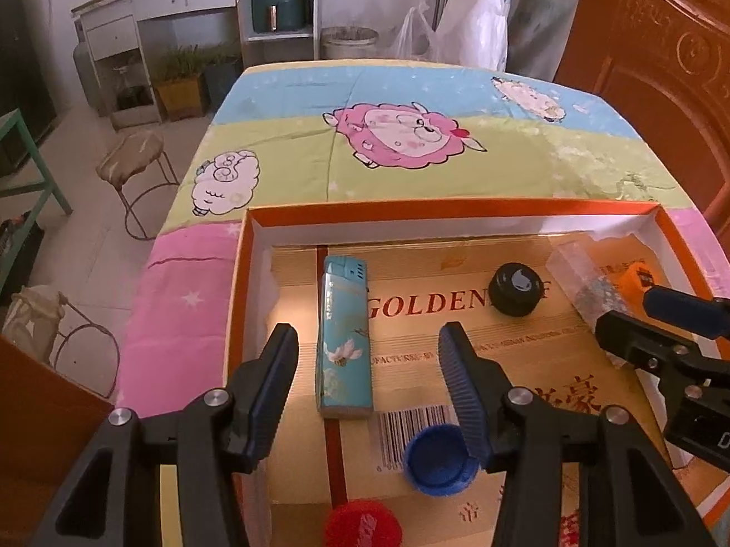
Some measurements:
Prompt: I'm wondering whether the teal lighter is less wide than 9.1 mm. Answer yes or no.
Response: No

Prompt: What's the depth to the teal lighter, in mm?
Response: 143

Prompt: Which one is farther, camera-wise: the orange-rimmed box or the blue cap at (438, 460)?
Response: orange-rimmed box

